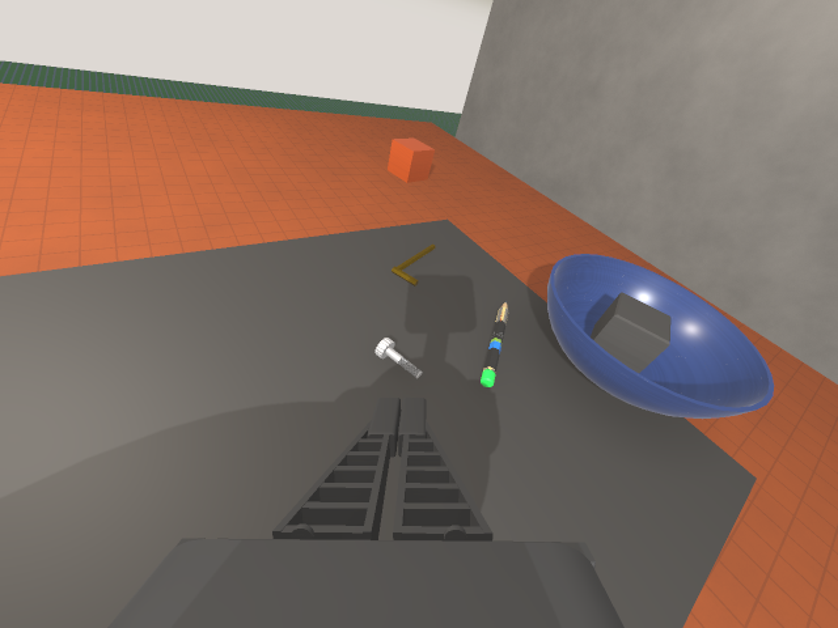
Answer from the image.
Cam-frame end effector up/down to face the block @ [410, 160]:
up
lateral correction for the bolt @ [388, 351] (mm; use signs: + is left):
14
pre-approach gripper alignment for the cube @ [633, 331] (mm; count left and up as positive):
[-171, 6]
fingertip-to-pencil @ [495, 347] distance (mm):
127
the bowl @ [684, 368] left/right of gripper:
right
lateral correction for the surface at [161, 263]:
left
